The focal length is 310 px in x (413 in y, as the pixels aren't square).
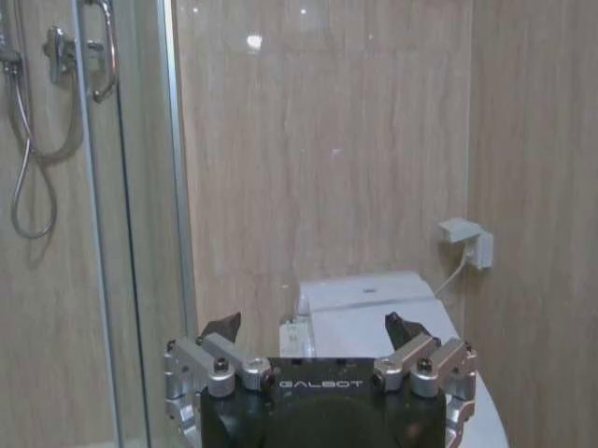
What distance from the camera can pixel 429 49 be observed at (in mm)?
1114

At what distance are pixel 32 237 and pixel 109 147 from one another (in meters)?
0.609

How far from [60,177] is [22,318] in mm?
403

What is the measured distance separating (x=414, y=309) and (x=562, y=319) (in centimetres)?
40.2

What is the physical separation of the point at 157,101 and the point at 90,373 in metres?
0.786

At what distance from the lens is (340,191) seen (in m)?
1.145

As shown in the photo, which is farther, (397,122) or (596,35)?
(397,122)

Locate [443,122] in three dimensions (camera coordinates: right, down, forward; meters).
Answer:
(0.556, -0.307, 1.157)

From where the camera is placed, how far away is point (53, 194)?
1059 millimetres

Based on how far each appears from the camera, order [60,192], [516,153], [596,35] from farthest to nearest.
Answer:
[60,192]
[516,153]
[596,35]

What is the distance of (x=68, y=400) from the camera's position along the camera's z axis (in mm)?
1117

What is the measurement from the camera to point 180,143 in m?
1.057

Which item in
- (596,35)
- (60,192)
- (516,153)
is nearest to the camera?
(596,35)

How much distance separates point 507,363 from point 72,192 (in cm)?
156.9

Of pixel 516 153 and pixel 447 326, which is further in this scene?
pixel 516 153

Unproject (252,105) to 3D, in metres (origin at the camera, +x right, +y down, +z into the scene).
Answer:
(-0.166, -0.332, 1.083)

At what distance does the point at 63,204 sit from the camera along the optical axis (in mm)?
1065

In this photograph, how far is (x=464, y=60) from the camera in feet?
3.709

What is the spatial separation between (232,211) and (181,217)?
17.7 centimetres

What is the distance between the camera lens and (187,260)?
43.75 inches

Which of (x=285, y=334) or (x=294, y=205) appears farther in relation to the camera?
(x=294, y=205)

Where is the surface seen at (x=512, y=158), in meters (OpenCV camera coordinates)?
(0.686, -0.171, 0.960)

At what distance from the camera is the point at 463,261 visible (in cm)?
113.9
